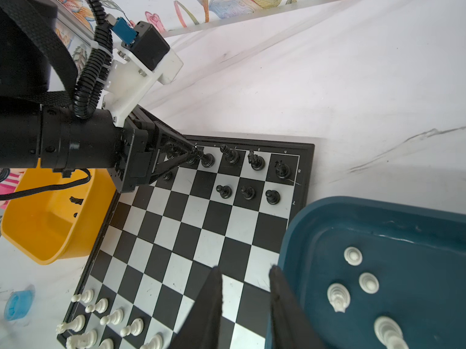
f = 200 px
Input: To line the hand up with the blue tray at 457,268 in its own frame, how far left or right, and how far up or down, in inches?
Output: It's 7.2 in to the right and 2.7 in down.
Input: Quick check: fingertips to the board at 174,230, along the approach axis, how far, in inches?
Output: I'd say 5.9 in.
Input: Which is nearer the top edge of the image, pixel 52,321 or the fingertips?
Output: The fingertips are closer to the top edge than pixel 52,321.
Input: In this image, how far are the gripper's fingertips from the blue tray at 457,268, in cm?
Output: Approximately 20.3 cm.
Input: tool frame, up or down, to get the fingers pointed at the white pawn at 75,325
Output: You'd move down.
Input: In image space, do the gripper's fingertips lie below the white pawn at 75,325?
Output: No.
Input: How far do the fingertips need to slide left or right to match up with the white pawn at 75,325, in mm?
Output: Something like 229 mm to the left.
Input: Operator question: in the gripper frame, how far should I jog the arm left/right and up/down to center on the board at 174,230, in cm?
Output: The alignment correction needed for the board at 174,230 in the tool frame is 9.1 cm to the left and 11.9 cm down.
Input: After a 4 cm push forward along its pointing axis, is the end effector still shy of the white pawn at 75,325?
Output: Yes.
